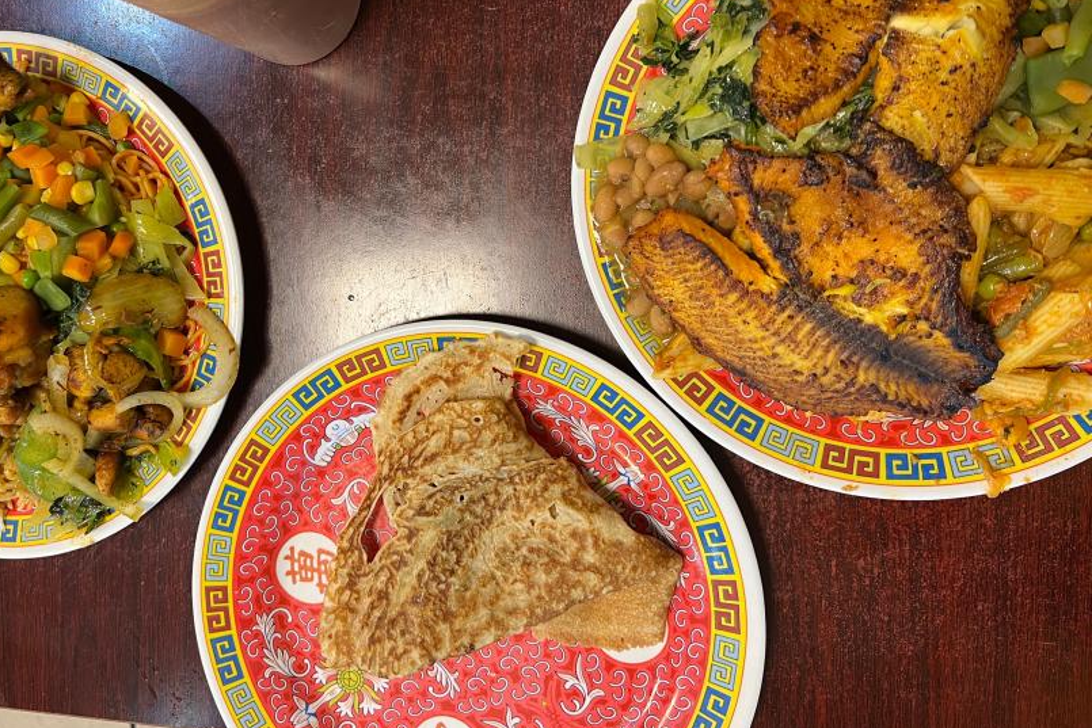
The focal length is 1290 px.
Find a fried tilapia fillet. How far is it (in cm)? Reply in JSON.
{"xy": [829, 281], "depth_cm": 53.2}
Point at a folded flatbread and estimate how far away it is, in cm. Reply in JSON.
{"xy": [484, 537], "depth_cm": 63.4}
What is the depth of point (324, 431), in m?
0.665
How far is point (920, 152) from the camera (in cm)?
52.1
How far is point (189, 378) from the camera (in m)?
0.659
